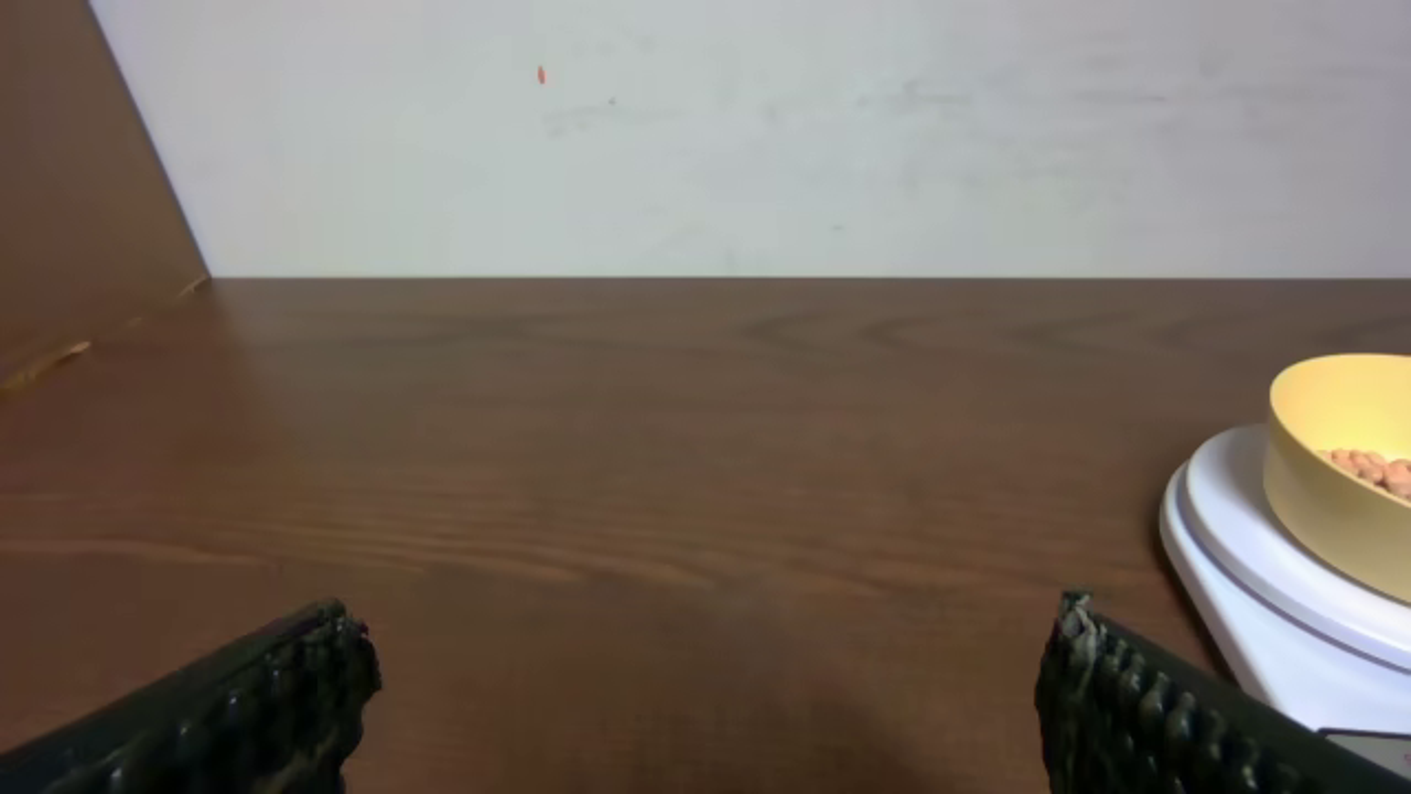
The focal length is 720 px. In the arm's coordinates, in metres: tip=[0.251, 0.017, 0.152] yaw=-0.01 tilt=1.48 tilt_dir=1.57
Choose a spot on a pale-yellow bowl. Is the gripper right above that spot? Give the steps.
Pale-yellow bowl: pixel (1339, 395)
Going straight down, the gripper lands: below the image
Gap right in the image ≈ 0.263 m
Gap up in the image ≈ 0.195 m
Image right, in the arm's axes = (cos(yaw), sin(yaw)) = (cos(-0.01), sin(-0.01)) = (1.000, -0.010)
Image up, in the arm's axes = (-sin(yaw), cos(yaw)) = (0.010, 1.000)
Move = gap right * image right + gap up * image up = 0.263 * (1.000, -0.010) + 0.195 * (0.010, 1.000) = (0.265, 0.192) m
New position = tip + move = (0.251, 0.017) + (0.265, 0.192) = (0.516, 0.209) m
Length of the move = sqrt(0.265^2 + 0.192^2) = 0.327 m
Lined up (within 0.02 m)? 0.327 >= 0.02, so no
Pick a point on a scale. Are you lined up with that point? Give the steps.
Scale: pixel (1310, 631)
Going straight down, the gripper lands: below the image
Gap right in the image ≈ 0.212 m
Gap up in the image ≈ 0.112 m
Image right, in the arm's axes = (cos(yaw), sin(yaw)) = (cos(-0.01), sin(-0.01)) = (1.000, -0.010)
Image up, in the arm's axes = (-sin(yaw), cos(yaw)) = (0.010, 1.000)
Move = gap right * image right + gap up * image up = 0.212 * (1.000, -0.010) + 0.112 * (0.010, 1.000) = (0.213, 0.110) m
New position = tip + move = (0.251, 0.017) + (0.213, 0.110) = (0.464, 0.127) m
Length of the move = sqrt(0.213^2 + 0.110^2) = 0.240 m
Lined up (within 0.02 m)? 0.240 >= 0.02, so no
